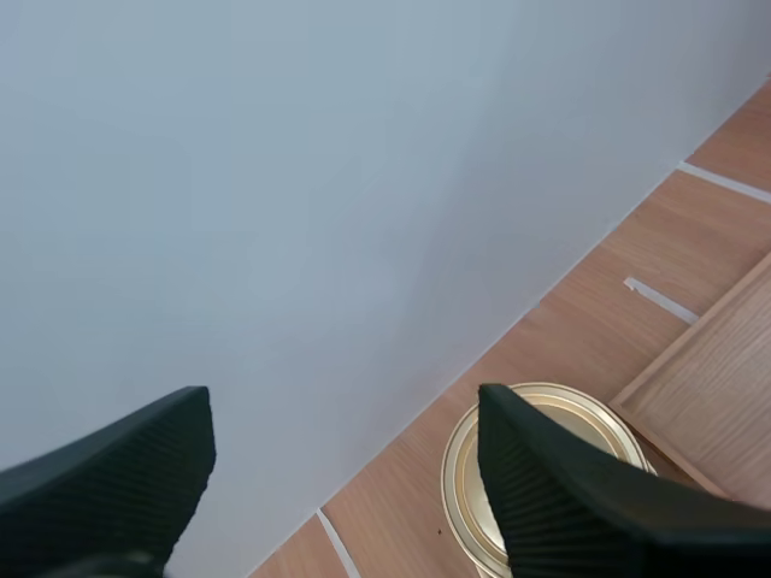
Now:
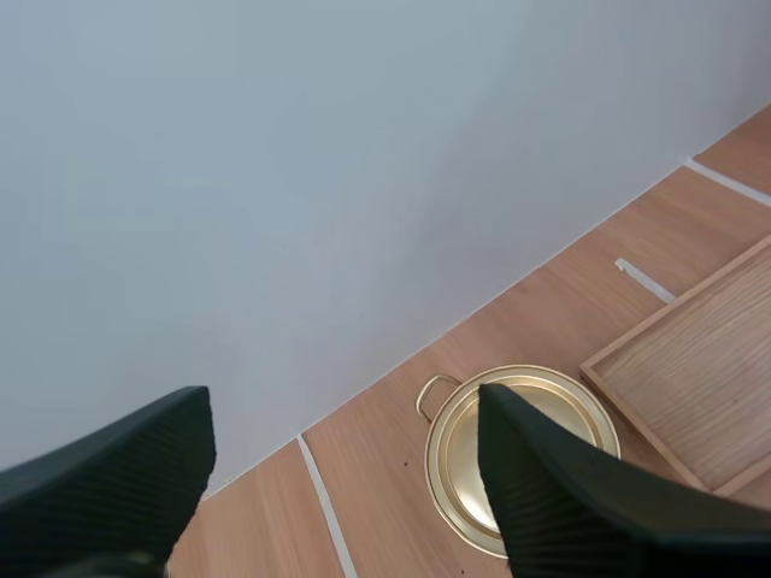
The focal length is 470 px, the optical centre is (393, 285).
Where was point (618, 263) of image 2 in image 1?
[628, 282]
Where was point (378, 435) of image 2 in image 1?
[404, 500]
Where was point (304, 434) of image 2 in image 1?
[323, 507]
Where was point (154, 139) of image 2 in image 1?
[120, 257]
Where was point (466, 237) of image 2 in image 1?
[470, 283]
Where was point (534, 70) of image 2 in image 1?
[523, 106]
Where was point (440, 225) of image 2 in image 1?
[442, 277]
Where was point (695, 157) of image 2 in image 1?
[687, 159]
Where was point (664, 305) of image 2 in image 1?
[687, 326]
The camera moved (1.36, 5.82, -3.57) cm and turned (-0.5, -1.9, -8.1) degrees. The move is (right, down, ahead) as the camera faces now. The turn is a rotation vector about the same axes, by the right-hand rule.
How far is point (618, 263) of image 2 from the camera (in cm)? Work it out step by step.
In image 1: (628, 282)
Lens distortion: small
Corrected for the turn = (628, 282) rotated by (0.5, 1.9, 8.1) degrees = (646, 313)
Disparity in y = 313 − 263 = 50 px
Pixels from centre = 313 − 285 = 28 px
Depth = (focal length × move down − pixels from centre × move ahead) / disparity = (470 × 5.82 − 28 × (-3.57)) / 50 = (2735.4 − (-99.96)) / 50 = 2835.36 / 50 = 56.7 cm
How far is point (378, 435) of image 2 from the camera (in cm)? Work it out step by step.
In image 1: (404, 500)
Lens distortion: small
Corrected for the turn = (404, 500) rotated by (0.5, 1.9, 8.1) degrees = (389, 496)
Disparity in y = 496 − 435 = 61 px
Pixels from centre = 496 − 285 = 211 px
Depth = (focal length × move down − pixels from centre × move ahead) / disparity = (470 × 5.82 − 211 × (-3.57)) / 61 = (2735.4 − (-753.27)) / 61 = 3488.67 / 61 = 57.2 cm
